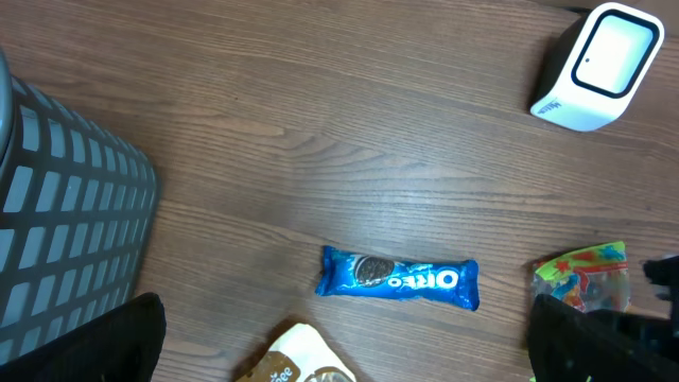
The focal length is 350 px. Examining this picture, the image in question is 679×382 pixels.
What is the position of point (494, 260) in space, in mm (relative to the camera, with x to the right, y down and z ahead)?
(198, 89, 443)

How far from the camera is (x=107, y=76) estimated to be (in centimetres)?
43.4

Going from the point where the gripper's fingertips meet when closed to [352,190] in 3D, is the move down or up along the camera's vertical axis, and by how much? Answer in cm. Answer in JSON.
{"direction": "up", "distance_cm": 3.5}

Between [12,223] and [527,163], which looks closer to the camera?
[12,223]

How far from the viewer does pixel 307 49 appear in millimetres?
450

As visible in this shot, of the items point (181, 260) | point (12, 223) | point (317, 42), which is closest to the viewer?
point (12, 223)

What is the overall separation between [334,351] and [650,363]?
15.98 inches

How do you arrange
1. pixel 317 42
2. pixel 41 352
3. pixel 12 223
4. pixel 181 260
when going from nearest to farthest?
pixel 41 352 → pixel 12 223 → pixel 181 260 → pixel 317 42

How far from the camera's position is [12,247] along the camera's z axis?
193 mm

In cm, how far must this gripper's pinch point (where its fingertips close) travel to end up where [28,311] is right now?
24.1

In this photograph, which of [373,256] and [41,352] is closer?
[41,352]

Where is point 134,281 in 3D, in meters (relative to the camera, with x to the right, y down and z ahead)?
(-0.244, 0.106, 0.402)

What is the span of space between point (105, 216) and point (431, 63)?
0.408m

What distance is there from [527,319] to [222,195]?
397mm

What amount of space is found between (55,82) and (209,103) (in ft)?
0.637

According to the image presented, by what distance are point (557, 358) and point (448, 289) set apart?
33.8 centimetres

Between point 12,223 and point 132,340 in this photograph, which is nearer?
point 132,340

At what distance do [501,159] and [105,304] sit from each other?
47.8cm

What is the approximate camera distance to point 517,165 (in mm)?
453

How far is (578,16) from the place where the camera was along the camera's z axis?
1.552 feet

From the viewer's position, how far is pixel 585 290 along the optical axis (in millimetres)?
433

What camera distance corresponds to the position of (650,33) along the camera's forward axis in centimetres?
38.1

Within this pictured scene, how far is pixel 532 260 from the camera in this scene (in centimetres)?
44.5

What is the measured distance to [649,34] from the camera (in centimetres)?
38.1

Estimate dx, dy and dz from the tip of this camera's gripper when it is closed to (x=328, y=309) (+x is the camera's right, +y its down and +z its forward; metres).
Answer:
(-0.015, 0.112, 0.333)

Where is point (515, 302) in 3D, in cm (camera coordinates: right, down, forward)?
(22.3, 14.3, 44.0)

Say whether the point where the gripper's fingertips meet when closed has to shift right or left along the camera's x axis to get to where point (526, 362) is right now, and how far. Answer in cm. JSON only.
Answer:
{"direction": "right", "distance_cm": 4.8}
